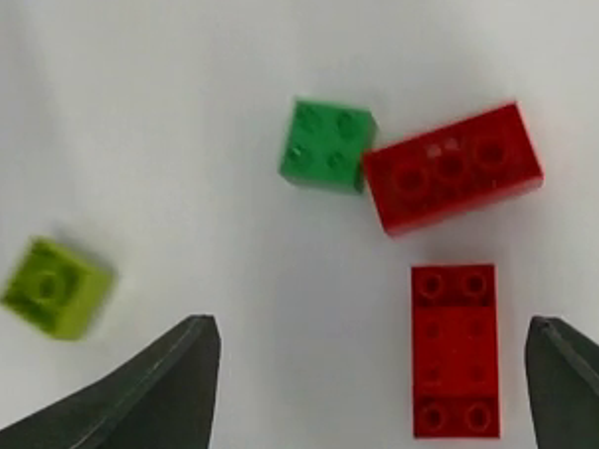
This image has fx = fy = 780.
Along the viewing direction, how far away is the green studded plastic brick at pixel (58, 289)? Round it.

31 cm, roughly.

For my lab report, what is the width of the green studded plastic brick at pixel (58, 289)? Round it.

That'd be about 4 cm.

